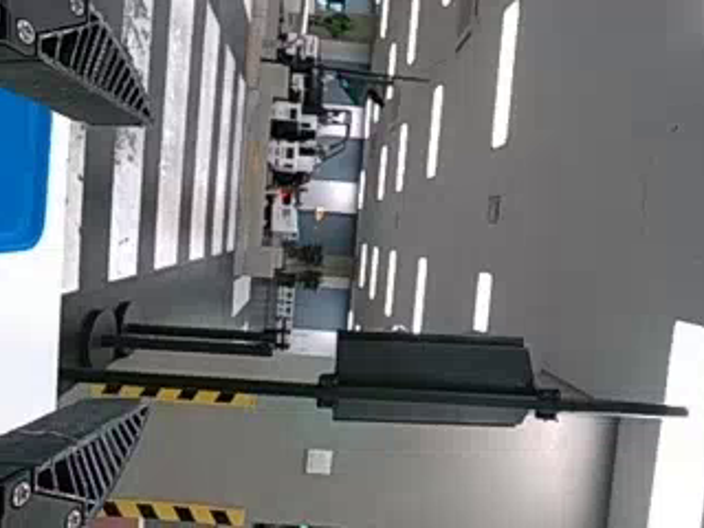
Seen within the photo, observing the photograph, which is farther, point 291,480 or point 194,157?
point 194,157

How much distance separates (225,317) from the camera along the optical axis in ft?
17.855

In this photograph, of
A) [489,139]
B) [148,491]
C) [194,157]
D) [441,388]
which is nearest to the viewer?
[441,388]

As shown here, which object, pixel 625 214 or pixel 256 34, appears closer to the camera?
pixel 625 214

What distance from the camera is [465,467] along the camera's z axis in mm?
2360

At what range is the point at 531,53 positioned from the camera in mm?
3732

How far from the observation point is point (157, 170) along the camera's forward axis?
2.874 metres

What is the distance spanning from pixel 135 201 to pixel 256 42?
13.115 ft

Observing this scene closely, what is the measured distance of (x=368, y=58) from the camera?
891.7cm

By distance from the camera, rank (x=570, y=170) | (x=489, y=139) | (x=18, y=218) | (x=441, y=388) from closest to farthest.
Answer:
(x=18, y=218)
(x=441, y=388)
(x=570, y=170)
(x=489, y=139)

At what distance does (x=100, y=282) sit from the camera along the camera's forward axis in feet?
7.159

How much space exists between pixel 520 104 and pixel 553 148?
74.1 centimetres

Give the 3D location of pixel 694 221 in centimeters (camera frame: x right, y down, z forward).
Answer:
(145.9, -18.4, 211.1)

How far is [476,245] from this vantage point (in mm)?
4602

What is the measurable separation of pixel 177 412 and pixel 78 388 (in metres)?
0.453

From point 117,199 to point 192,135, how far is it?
4.674ft

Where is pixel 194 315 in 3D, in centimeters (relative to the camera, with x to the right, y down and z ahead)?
(-134.8, 44.2, 399.2)

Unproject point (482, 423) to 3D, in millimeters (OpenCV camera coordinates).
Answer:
(463, 571, 1729)

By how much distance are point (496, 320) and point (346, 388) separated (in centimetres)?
272.5

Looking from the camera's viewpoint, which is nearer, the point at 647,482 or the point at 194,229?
the point at 647,482

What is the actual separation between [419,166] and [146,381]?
5695 millimetres

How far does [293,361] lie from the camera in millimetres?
2463

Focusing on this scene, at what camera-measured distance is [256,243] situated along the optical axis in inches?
242.30
